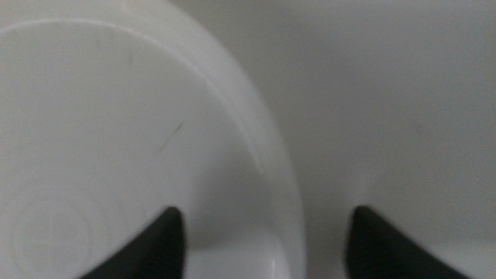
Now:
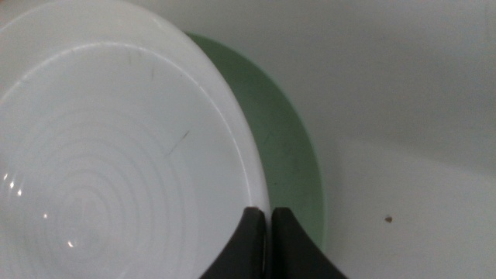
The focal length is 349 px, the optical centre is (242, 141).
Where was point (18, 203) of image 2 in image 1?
out of view
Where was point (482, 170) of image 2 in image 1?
out of view
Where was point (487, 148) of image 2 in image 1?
out of view
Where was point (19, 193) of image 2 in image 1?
out of view
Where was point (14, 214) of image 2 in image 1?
out of view
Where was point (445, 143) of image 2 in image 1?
out of view
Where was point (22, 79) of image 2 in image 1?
out of view
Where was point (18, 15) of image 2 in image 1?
out of view
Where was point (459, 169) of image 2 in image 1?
out of view
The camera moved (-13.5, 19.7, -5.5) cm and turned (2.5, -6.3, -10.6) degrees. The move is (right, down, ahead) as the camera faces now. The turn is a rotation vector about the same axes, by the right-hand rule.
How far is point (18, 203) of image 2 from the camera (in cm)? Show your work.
Match in image 1: out of view, so can't triangulate
Depth by eye: about 16.5 cm
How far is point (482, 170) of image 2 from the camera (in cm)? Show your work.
Match in image 1: out of view, so can't triangulate
Depth by eye: about 15.7 cm
